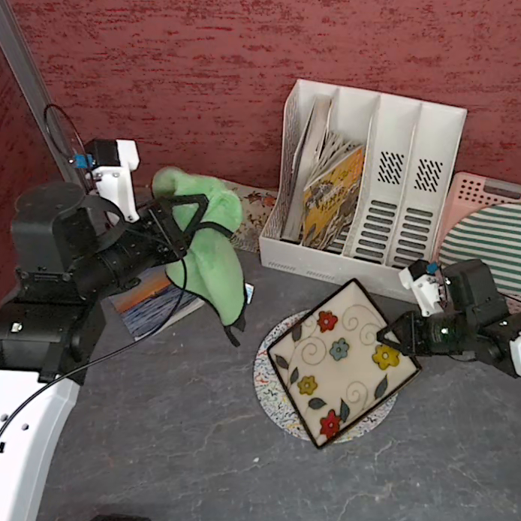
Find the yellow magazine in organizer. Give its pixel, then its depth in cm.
(327, 202), 101.1 cm
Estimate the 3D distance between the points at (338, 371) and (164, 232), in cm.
45.2
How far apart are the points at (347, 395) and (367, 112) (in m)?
0.527
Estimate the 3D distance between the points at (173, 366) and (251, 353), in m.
0.139
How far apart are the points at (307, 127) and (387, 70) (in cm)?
19.3
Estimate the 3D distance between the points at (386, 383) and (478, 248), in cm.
39.6
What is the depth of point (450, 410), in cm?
91.5
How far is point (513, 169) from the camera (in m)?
1.229
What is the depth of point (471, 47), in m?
0.993
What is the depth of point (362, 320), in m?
0.921
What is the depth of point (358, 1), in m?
0.922
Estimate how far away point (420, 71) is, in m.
1.028
